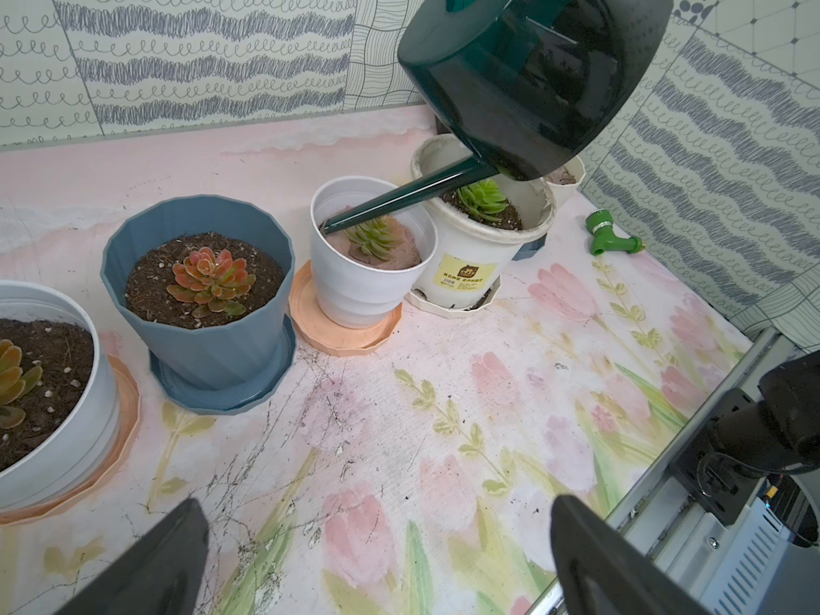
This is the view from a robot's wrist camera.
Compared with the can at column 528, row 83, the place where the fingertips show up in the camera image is lower.
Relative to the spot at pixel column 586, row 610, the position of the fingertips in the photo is higher.
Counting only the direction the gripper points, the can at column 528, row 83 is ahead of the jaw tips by 0.211 meters.
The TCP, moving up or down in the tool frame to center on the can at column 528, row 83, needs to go 0.107 meters up.
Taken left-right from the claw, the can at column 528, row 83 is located 0.098 meters right.
